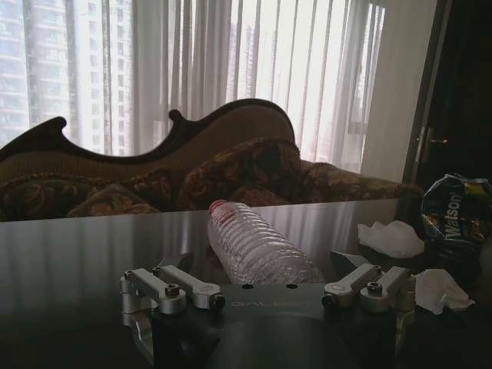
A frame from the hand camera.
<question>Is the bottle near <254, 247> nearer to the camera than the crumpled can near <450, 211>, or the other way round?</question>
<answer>The bottle</answer>
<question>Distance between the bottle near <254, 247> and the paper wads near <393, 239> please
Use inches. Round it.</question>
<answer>9 inches</answer>
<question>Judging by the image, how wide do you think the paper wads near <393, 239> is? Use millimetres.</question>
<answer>44 millimetres</answer>
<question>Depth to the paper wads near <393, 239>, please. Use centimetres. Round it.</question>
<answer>38 centimetres</answer>
